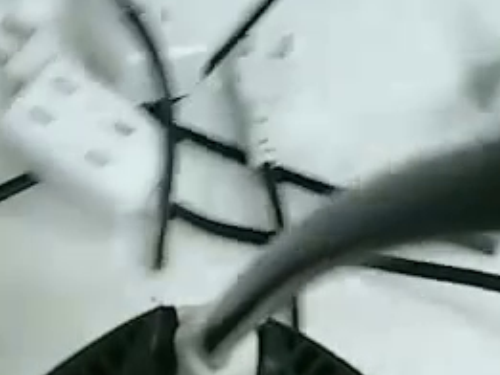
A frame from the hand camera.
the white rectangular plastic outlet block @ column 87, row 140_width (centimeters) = 3.2
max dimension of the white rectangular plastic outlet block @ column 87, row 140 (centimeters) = 4.9
